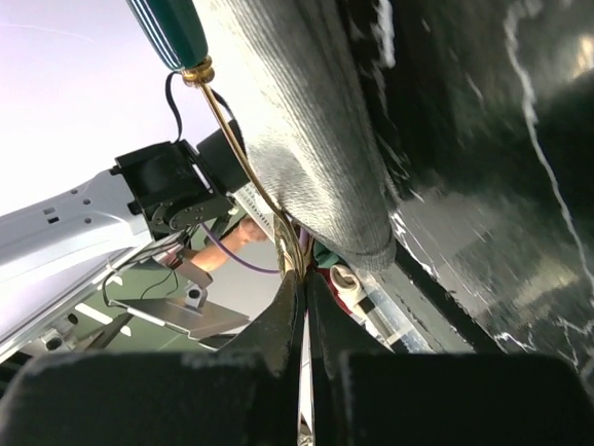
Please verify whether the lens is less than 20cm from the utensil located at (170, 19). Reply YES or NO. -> YES
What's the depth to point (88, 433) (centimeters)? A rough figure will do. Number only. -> 3
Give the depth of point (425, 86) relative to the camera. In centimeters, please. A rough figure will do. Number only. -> 7
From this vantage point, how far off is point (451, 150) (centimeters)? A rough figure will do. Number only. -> 8
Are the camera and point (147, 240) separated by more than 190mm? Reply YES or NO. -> YES
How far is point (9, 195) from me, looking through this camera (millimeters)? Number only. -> 655
